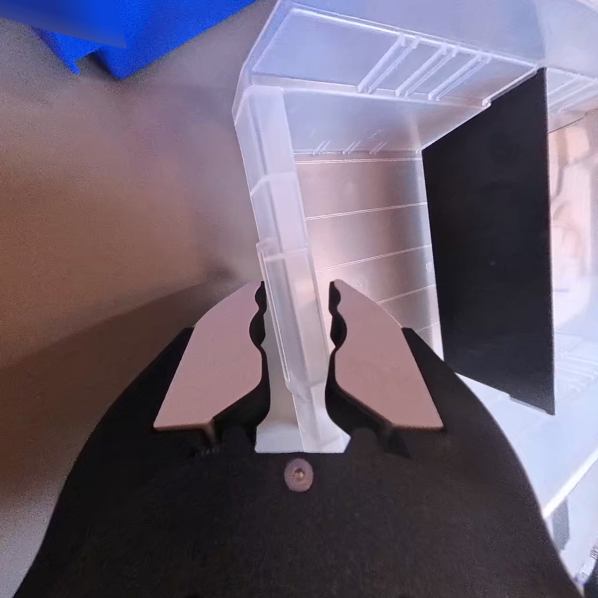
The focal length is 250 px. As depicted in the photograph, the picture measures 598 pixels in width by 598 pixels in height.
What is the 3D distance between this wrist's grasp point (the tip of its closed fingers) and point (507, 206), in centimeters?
13.7

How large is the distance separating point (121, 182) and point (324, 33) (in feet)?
0.35

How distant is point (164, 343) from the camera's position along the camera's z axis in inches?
5.36

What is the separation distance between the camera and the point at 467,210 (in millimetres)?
175

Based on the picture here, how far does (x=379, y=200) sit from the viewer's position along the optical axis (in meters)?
0.19

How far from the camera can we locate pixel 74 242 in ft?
0.38

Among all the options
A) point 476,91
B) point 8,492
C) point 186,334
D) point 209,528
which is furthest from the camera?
point 476,91

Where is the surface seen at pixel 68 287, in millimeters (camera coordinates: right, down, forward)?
(-108, -5, 117)

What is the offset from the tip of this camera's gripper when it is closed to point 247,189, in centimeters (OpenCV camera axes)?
(-3.0, -5.6, 0.4)

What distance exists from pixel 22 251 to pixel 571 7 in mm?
246

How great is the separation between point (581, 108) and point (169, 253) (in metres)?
0.34

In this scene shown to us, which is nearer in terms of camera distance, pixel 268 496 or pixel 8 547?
pixel 268 496

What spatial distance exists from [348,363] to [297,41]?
11.2 centimetres

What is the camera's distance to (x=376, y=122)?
0.15 metres

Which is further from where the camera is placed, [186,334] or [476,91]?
[476,91]

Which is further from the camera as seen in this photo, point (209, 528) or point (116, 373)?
point (116, 373)

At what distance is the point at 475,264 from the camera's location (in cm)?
17.9

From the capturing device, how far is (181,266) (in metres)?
0.14

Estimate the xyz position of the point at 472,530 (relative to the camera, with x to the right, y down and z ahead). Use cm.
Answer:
(2.9, 3.9, 4.3)

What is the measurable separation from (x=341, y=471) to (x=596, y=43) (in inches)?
8.86

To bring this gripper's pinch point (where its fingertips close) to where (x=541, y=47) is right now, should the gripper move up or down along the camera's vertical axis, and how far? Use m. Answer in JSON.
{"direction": "up", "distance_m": 0.109}

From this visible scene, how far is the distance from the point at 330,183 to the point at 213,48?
0.10 metres

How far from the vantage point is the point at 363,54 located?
3.92 inches

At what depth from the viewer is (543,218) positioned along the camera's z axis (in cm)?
13.9

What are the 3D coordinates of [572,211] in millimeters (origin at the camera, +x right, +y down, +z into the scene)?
(322, -102, 295)

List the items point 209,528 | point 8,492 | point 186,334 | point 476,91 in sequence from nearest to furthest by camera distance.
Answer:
point 209,528
point 186,334
point 8,492
point 476,91

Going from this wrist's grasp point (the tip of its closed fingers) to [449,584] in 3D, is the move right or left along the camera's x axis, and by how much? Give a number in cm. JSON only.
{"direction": "right", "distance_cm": 2.3}
